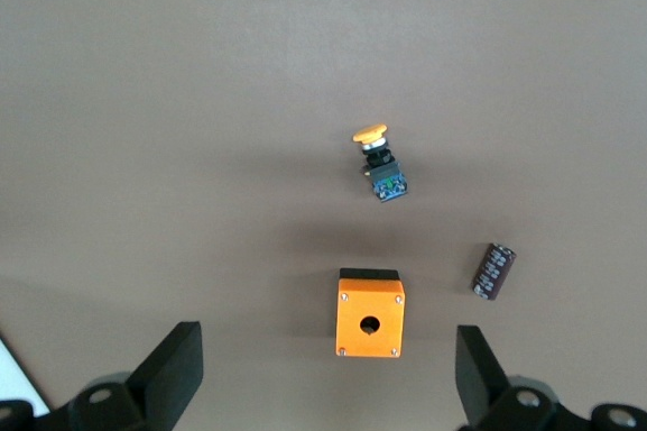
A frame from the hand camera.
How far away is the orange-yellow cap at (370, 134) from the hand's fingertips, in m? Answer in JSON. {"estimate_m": 0.317}
